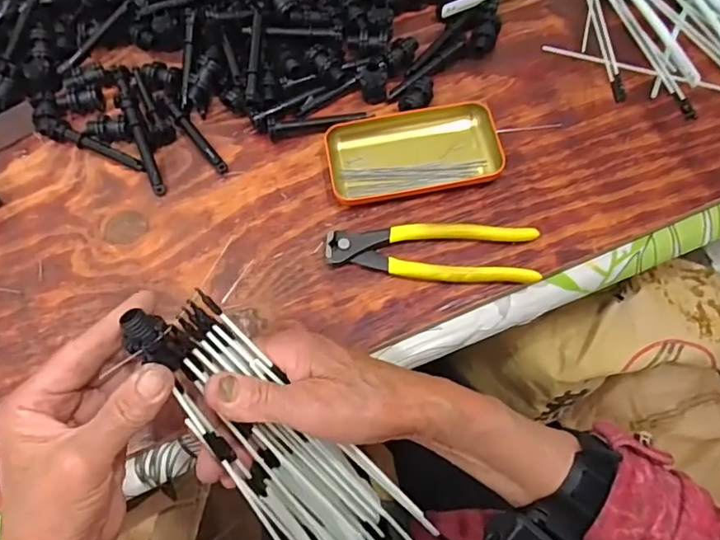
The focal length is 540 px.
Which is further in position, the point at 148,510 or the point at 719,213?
the point at 148,510

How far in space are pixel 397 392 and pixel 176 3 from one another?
43.3cm

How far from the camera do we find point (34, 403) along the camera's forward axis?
0.276 metres

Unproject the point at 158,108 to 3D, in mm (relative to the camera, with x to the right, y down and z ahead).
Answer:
(-184, -148, 494)

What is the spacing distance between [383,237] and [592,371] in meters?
0.301

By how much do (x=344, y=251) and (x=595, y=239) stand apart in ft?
0.671

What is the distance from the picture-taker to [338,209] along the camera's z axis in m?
0.456

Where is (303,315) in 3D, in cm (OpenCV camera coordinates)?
(-4.4, 3.5, 42.5)

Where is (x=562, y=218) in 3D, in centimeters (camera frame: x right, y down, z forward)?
(16.8, -4.3, 44.7)

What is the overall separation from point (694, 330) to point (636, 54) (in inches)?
11.20

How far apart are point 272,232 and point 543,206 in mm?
228

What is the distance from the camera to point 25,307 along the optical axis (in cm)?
43.8

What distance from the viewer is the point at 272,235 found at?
0.453 m

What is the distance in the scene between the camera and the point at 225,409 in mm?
298

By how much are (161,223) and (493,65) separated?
339 mm

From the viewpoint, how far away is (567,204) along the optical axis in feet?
1.483

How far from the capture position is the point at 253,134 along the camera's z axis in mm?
495

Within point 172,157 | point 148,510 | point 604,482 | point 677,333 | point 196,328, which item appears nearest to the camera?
point 196,328

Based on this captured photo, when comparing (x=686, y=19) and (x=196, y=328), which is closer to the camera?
(x=196, y=328)

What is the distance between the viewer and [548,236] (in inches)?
17.43

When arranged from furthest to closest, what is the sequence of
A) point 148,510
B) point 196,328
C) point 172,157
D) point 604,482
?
1. point 148,510
2. point 172,157
3. point 604,482
4. point 196,328

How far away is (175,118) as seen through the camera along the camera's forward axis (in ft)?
1.603

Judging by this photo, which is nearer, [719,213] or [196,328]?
[196,328]
